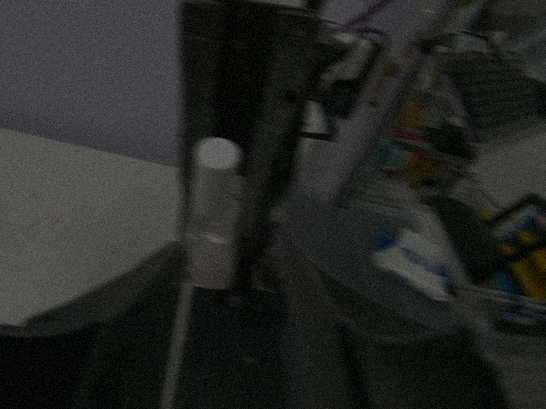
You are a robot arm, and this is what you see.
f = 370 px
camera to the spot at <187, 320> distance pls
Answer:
Estimated at 57.9 centimeters.
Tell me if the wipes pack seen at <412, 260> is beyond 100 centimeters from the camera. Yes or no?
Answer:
No.
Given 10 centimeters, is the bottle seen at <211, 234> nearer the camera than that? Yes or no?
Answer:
No.
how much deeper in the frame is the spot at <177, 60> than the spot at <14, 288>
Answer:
It's 21.9 centimeters deeper.
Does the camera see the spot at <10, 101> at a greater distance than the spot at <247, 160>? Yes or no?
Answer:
Yes.
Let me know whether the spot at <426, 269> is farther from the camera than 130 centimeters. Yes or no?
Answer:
No.
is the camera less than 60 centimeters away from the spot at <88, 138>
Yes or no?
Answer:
No.
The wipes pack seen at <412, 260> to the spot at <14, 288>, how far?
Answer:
Close to 73.5 centimeters.
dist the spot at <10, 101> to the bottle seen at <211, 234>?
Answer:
They're about 87.6 centimeters apart.
